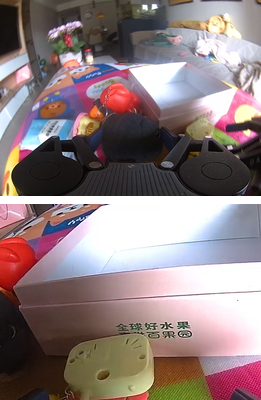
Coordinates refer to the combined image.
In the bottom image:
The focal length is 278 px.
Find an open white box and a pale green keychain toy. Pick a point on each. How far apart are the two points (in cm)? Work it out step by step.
Open white box: pixel (172, 281), depth: about 15.3 cm
Pale green keychain toy: pixel (111, 368), depth: about 16.3 cm
Difference in the image plane: about 6.1 cm
Depth difference = 16.3 - 15.3 = 1.0 cm
Distance = sqrt(difference in the image plane^2 + depth difference^2) = sqrt(6.1^2 + 1.0^2) = 6.2 cm
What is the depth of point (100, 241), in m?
0.315
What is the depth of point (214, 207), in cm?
29.1
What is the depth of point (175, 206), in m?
0.302
